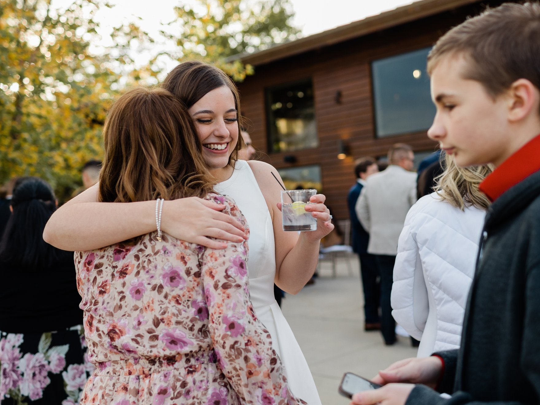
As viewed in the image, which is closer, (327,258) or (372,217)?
(372,217)

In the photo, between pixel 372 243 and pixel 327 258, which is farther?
pixel 327 258

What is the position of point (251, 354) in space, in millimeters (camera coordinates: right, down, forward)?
(-49, 391, 1374)

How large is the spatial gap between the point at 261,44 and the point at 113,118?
3267 cm

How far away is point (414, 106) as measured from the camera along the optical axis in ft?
39.6

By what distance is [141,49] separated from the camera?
289 inches

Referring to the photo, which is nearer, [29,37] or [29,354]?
[29,354]

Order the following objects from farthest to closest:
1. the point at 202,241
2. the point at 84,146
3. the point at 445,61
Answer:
the point at 84,146, the point at 202,241, the point at 445,61

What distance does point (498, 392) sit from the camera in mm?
939

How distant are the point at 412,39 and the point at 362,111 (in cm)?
198

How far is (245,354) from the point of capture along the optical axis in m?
1.37

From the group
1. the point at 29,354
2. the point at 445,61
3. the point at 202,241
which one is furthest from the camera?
the point at 29,354

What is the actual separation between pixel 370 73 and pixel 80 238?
39.5ft

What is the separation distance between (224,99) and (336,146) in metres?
11.7

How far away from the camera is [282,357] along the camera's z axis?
1932 millimetres

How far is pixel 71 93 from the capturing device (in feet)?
22.2

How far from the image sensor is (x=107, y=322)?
1.44m

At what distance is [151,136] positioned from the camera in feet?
5.02

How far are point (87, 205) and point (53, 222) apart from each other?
0.15 m

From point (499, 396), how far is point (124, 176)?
1117 mm

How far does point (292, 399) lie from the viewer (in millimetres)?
1440

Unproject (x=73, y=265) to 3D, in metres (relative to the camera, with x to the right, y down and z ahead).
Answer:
(-1.14, 0.36, 3.07)

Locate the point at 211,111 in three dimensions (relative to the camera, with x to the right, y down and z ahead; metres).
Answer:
(-0.21, -0.32, 1.91)
